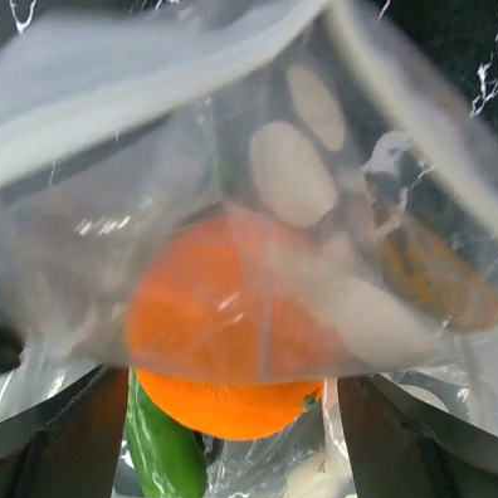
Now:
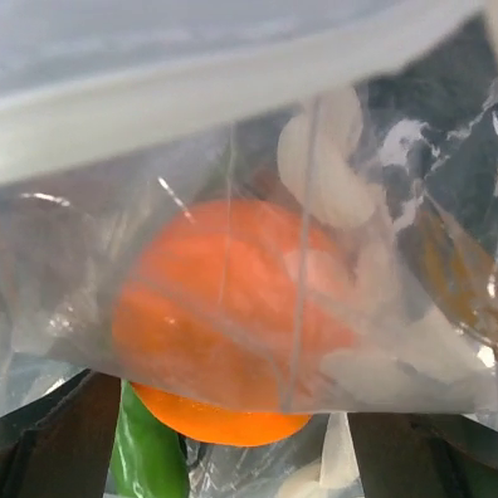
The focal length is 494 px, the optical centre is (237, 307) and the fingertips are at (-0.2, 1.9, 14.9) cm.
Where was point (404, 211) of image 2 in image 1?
[391, 215]
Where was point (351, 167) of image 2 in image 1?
[330, 176]
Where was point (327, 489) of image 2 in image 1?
[335, 479]
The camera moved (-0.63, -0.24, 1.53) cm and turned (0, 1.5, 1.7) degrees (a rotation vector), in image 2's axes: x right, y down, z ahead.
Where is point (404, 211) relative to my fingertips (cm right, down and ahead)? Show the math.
Same point in image 1: (391, 215)
Lens distortion: small
Without the rotation = (391, 215) rotated by (0, -1.5, -1.7) degrees = (374, 211)
Disparity in x = 374 − 404 = -30 px
Pixels from centre = 374 − 237 = 137 px
Depth = (focal length × move right − pixels from centre × move ahead) / disparity = (494 × (-0.63) − 137 × 1.53) / (-30) = (-311.22 − 209.61) / (-30) = -520.83 / (-30) = 17.4 cm
Right of the camera = (x − centre x) × depth / focal length = (404 − 237) × 17.4 / 494 = 5.9 cm
Down from the camera = (y − centre y) × depth / focal length = (211 − 307) × 17.4 / 494 = -3.4 cm
From the fingertips = (right, down, depth) − fingertips = (5.9, -3.4, 17.4) − (-0.2, 1.9, 14.9) = (6.1, -5.3, 2.5) cm
If I closed now, would that point be between the fingertips? no
